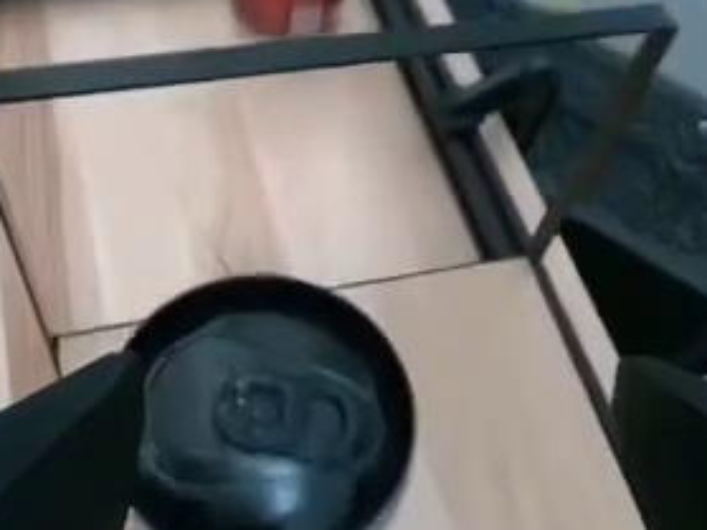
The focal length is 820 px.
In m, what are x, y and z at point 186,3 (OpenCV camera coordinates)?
(-0.098, -0.153, 0.473)

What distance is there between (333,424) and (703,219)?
2.459 feet

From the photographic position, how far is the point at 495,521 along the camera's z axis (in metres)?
0.296

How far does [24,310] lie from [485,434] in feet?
0.679

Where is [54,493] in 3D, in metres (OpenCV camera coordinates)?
(-0.028, 0.021, 0.076)

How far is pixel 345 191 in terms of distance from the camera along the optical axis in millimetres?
420

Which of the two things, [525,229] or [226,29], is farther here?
[226,29]

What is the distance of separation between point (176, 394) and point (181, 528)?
0.076ft

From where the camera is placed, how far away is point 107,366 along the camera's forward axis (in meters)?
0.098

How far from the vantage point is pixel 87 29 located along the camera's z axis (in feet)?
1.480

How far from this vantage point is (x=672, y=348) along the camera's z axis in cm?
83.9

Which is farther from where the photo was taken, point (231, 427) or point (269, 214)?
point (269, 214)

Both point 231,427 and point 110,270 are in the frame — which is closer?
point 231,427

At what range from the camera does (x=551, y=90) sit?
449 mm

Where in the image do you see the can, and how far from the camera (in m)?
(257, 434), 0.142 m

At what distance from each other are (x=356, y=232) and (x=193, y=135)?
0.100 meters

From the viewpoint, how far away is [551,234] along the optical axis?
0.340 metres

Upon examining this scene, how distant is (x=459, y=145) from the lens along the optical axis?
1.404ft
